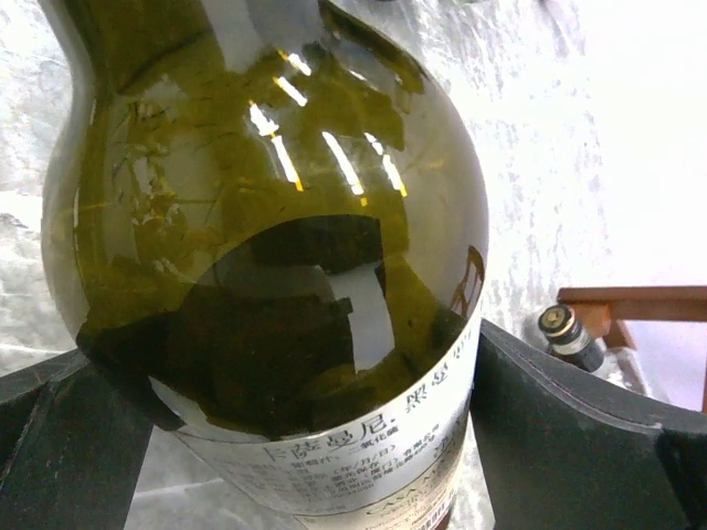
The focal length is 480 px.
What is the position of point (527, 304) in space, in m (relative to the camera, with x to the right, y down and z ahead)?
(0.147, 0.033, 0.413)

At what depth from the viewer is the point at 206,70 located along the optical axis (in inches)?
2.30

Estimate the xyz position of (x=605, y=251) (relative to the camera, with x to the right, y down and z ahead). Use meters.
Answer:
(0.287, -0.016, 0.558)

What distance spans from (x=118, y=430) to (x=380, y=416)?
6.9 cm

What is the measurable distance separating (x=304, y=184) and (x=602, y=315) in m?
0.432

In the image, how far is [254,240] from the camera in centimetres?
6.1

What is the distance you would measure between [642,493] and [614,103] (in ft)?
1.921

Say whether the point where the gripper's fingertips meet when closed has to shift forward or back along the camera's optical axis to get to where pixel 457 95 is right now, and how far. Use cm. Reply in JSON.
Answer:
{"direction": "forward", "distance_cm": 20.4}

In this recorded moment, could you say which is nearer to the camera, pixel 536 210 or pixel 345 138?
pixel 345 138

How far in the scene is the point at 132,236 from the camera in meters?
0.062

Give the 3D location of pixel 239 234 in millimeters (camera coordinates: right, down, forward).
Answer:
(-15, -4, 61)

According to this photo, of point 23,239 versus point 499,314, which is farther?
point 499,314

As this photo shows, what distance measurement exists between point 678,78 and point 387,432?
0.581 metres

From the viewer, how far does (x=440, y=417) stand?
0.309 ft

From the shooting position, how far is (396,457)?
0.295 feet

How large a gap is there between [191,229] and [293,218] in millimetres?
13

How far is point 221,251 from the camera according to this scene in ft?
0.202

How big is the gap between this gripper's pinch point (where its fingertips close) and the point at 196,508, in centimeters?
10.7

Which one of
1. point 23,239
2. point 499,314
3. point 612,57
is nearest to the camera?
point 23,239

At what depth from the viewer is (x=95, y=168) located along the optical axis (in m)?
0.063

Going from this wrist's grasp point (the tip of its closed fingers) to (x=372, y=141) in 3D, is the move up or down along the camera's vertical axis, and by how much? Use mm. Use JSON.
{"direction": "up", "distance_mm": 35}

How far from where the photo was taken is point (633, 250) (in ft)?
1.849

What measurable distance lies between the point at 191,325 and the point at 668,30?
61.3 cm

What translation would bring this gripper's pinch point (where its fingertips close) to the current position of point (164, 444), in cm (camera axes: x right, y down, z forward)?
(-6.2, 5.3, 3.7)

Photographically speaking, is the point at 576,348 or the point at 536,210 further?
the point at 536,210

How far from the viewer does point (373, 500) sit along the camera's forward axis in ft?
0.326

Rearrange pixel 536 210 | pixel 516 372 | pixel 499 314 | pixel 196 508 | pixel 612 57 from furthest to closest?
pixel 612 57, pixel 536 210, pixel 499 314, pixel 196 508, pixel 516 372
